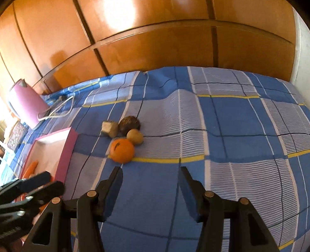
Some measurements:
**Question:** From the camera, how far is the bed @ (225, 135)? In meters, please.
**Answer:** Around 0.190 m.

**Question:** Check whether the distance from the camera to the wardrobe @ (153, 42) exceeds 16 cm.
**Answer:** Yep.

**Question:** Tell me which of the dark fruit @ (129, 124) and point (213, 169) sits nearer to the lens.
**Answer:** It looks like point (213, 169) is nearer.

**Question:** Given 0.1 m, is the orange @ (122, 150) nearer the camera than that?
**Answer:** Nope.

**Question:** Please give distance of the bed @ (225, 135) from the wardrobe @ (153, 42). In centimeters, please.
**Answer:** Looks like 33.1 cm.

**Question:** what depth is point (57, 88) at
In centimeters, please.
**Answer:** It's 48.1 cm away.

